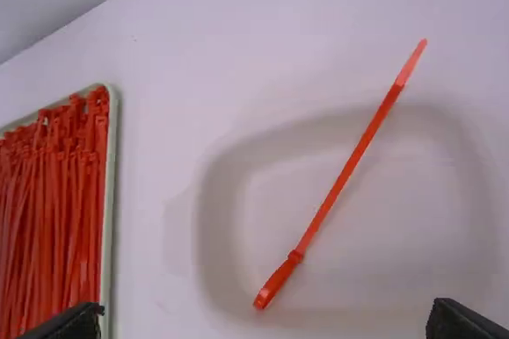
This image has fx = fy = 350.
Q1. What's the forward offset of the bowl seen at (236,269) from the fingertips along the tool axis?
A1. Something like 137 mm.

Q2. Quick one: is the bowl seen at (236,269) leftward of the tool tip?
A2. yes

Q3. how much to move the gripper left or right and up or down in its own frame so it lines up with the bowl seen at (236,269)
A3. The gripper should go 22 mm left and 91 mm down.

